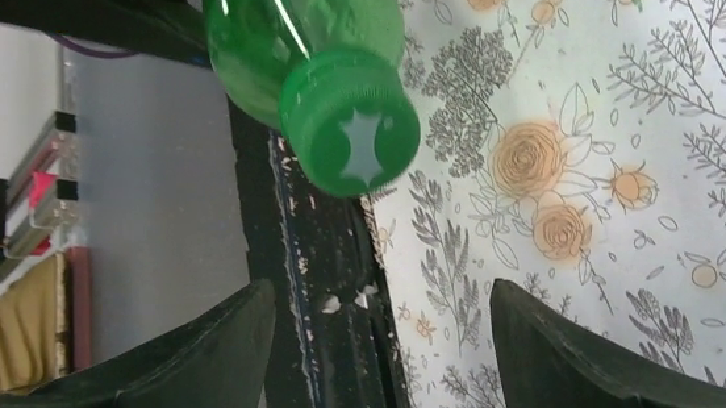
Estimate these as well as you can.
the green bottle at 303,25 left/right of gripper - left
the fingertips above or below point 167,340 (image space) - above
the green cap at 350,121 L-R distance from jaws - left: 0.7 cm
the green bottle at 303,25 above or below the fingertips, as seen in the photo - above
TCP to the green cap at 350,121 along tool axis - 0.9 cm
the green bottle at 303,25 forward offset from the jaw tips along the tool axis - 4.8 cm
